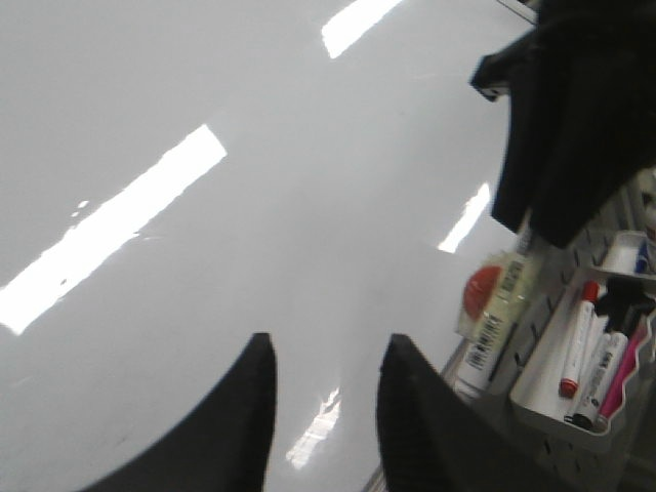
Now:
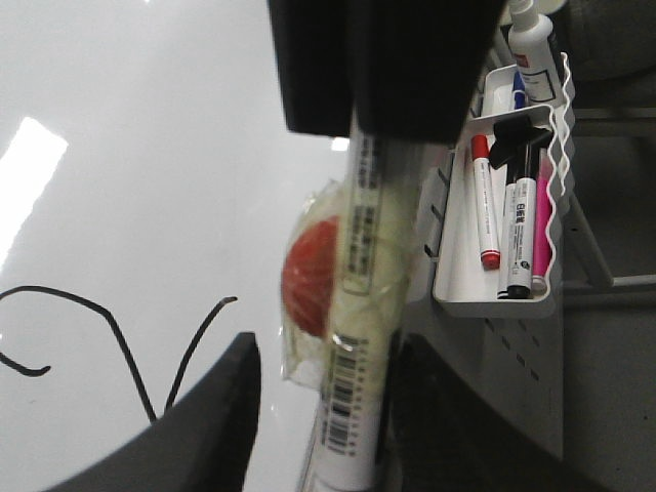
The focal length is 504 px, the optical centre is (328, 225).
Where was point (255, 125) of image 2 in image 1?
[426, 222]
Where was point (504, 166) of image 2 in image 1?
[606, 317]
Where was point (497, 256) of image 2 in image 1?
[574, 387]
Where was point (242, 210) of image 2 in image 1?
[400, 277]
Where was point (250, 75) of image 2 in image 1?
[433, 186]
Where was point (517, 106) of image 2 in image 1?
[636, 270]
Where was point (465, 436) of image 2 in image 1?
on the gripper
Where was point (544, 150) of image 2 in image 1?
[645, 316]
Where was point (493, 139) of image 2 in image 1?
[604, 291]
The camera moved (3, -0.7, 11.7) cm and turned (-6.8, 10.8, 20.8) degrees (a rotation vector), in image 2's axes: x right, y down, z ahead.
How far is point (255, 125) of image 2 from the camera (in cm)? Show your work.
Same point in image 1: (426, 222)
Lens distortion: small
With the camera's turn undone = (426, 222) rotated by (6.8, -10.8, -20.8) degrees = (314, 146)
Parallax in x = 314 - 255 = 59 px
Pixels from centre = 314 - 328 = -14 px
Depth = (focal length * move right - pixels from centre * move ahead) / parallax = (504 * 3 - (-14) * 11.7) / 59 = (1512 - (-163.8)) / 59 = 1675.8 / 59 = 28.4 cm
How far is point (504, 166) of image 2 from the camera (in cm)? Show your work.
Same point in image 1: (606, 317)
Lens distortion: small
With the camera's turn undone = (606, 317) rotated by (6.8, -10.8, -20.8) degrees = (496, 173)
Parallax in x = 496 - 504 = -8 px, too small to triangulate
Depth by eye ~ 45.7 cm
